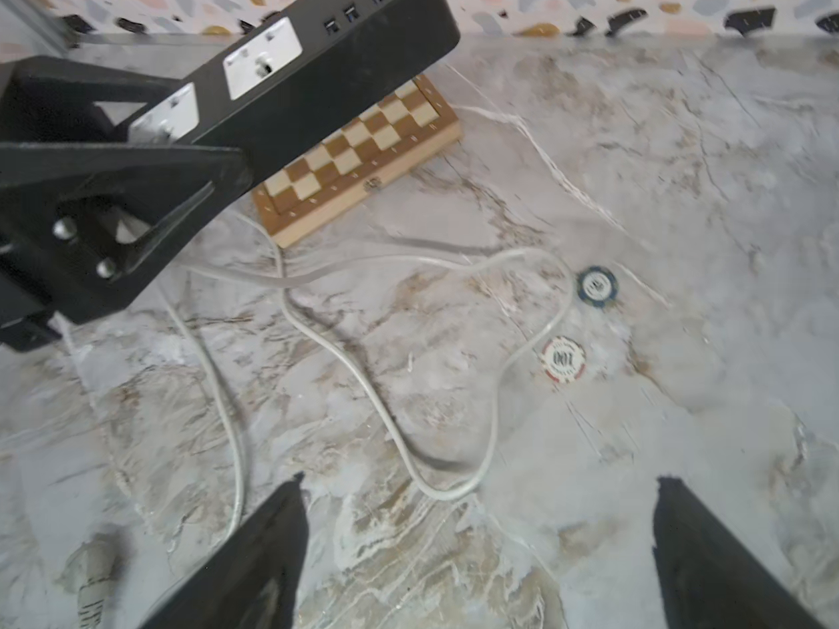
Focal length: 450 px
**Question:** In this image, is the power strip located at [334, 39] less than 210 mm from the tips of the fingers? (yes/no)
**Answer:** yes

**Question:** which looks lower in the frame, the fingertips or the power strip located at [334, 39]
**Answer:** the fingertips

